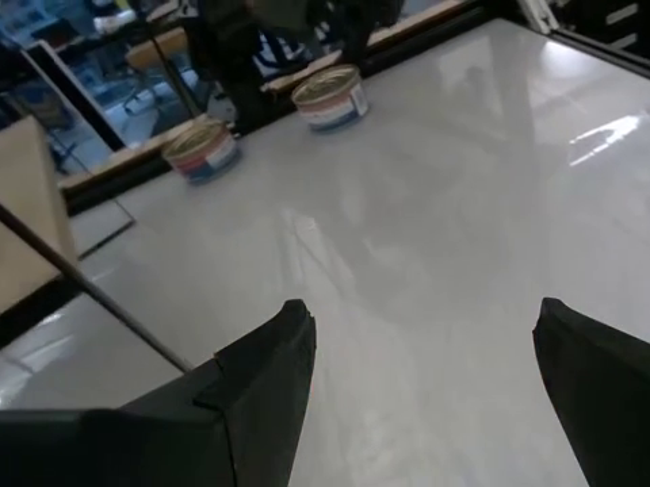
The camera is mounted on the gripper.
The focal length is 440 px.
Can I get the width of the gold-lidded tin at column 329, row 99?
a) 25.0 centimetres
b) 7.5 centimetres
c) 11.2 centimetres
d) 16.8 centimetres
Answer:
b
